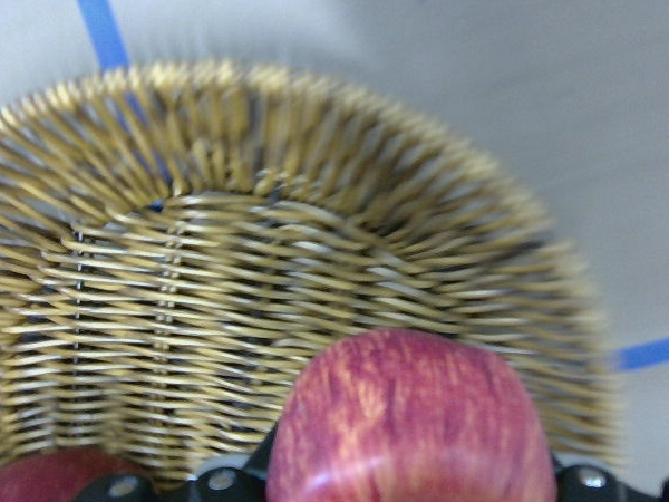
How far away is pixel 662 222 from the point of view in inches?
7.62

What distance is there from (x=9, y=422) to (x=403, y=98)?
0.648ft

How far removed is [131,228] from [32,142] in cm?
4.5

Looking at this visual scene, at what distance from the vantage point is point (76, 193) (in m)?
0.185

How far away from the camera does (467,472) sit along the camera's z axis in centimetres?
9.8

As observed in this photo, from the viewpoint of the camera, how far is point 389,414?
0.105 metres

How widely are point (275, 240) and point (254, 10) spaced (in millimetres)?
81

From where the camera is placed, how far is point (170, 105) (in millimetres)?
161

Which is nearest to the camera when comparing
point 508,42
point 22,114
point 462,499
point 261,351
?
point 462,499

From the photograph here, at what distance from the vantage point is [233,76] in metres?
0.154

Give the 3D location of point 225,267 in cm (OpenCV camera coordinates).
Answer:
(-4.1, 0.6, 20.0)

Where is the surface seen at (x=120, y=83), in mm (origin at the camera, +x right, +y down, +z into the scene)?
(-62, -49, 153)

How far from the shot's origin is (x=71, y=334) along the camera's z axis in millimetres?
206

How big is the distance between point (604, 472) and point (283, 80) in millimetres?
130

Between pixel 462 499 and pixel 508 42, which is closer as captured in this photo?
pixel 462 499

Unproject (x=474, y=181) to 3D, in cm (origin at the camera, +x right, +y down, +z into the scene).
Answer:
(4.4, -2.2, 16.3)

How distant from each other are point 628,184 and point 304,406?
0.151 metres

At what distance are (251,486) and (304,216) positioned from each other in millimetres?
107

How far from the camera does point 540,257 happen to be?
17.0 centimetres

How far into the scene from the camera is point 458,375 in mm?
113

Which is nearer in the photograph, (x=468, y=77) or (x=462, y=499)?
(x=462, y=499)

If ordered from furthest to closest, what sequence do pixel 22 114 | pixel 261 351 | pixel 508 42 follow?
pixel 261 351
pixel 508 42
pixel 22 114
